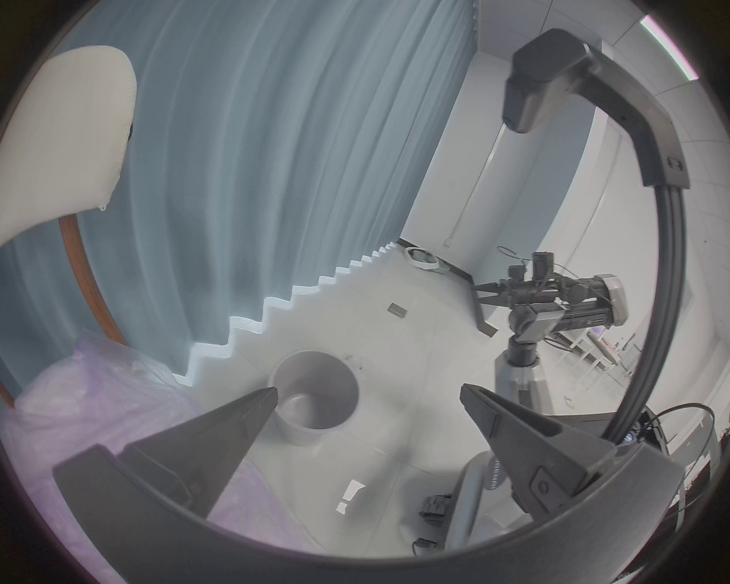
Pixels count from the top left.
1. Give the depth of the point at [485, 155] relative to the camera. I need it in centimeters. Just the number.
163.5
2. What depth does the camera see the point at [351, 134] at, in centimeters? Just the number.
67.2
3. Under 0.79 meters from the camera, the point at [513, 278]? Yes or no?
Yes
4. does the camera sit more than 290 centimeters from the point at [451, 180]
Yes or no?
No
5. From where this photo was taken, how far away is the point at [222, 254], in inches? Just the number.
22.0
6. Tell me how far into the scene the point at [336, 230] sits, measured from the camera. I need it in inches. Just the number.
41.0
